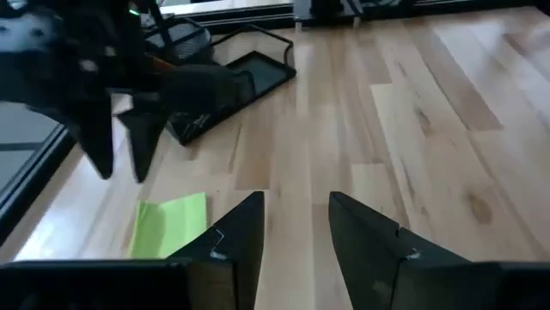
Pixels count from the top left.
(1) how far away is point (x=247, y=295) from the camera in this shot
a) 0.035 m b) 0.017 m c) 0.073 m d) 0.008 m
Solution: c) 0.073 m
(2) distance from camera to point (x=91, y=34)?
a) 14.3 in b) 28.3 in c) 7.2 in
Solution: c) 7.2 in
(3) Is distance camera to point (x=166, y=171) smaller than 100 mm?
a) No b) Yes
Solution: a) No
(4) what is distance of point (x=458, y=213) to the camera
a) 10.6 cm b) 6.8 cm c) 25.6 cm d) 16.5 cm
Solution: c) 25.6 cm
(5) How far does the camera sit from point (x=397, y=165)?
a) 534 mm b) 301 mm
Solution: b) 301 mm
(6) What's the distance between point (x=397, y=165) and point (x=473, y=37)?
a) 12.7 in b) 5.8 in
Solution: a) 12.7 in
